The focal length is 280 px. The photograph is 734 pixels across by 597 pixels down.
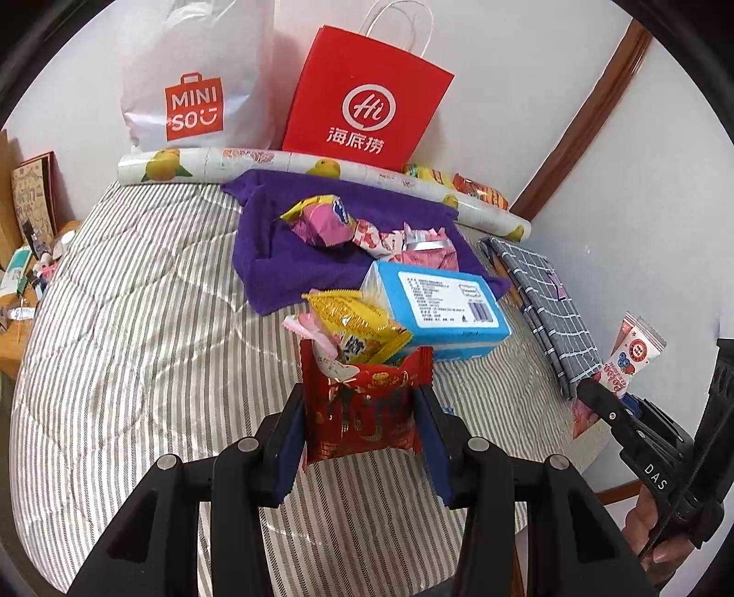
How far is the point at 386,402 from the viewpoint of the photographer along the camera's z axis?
105 mm

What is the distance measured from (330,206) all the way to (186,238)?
172mm

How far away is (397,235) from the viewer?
14.78 inches

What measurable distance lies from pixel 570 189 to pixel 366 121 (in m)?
0.62

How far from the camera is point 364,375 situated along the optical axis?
106mm

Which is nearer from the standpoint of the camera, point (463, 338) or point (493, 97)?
point (463, 338)

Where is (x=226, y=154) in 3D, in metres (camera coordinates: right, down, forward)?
(-0.191, -0.231, 0.314)

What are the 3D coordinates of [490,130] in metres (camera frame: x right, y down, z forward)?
(0.308, -0.455, 0.515)

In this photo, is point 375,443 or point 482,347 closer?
point 375,443

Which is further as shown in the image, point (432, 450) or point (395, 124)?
point (395, 124)

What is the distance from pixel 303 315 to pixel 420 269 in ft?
0.43

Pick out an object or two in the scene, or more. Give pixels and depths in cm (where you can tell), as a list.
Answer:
- white plastic bag (197,92)
- yellow packet (358,327): 22.2 cm
- fruit-printed roll (275,163): 34.8 cm
- red paper bag (367,105): 34.7 cm
- striped bed (138,344): 18.8 cm
- red snack packet (364,406): 10.3 cm

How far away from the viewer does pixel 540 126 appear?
0.50 metres

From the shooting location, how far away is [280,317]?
0.26 metres

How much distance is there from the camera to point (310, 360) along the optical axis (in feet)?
0.34

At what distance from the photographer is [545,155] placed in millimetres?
582

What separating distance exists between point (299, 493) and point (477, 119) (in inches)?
28.94

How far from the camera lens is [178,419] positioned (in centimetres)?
17.1
